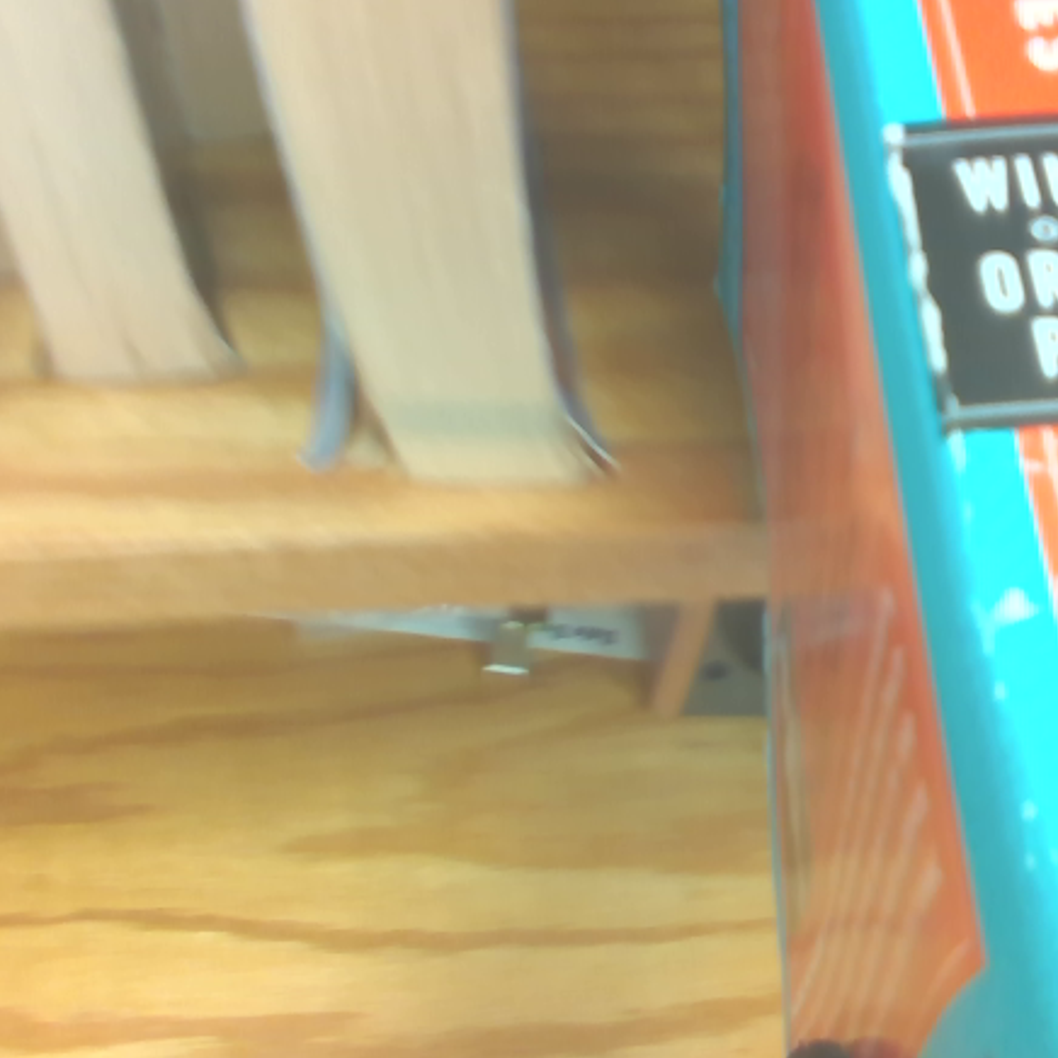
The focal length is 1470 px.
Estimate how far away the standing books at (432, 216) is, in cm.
18.7
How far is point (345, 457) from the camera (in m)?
0.212
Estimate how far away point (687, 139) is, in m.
0.267
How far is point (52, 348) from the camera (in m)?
0.214
